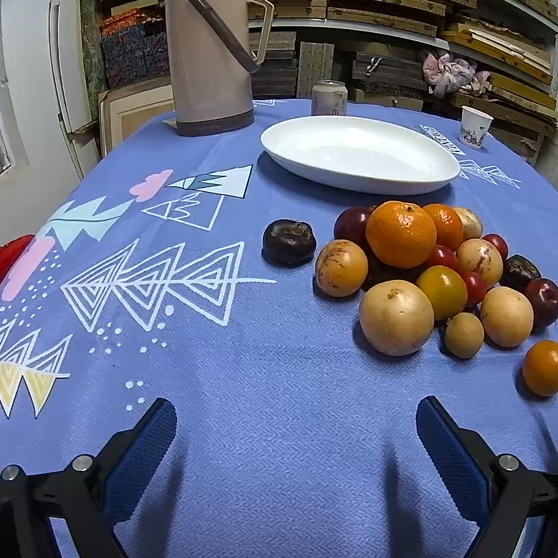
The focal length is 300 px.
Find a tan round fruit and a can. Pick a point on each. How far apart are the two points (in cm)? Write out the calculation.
Tan round fruit: at (394, 312), depth ≈ 15.5 cm
Can: at (329, 95), depth ≈ 41.3 cm
Offset across the image ≈ 38.0 cm
Depth offset = 41.3 − 15.5 = 25.8 cm
Total distance = √(offset across the image² + depth offset²) = √(38.0² + 25.8²) = 45.9 cm
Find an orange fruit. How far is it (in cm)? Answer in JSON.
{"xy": [399, 231], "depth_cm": 16.9}
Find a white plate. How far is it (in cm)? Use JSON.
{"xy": [345, 152], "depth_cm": 36.6}
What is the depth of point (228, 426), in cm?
14.6
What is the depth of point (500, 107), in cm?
96.1
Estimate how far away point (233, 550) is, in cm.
10.4
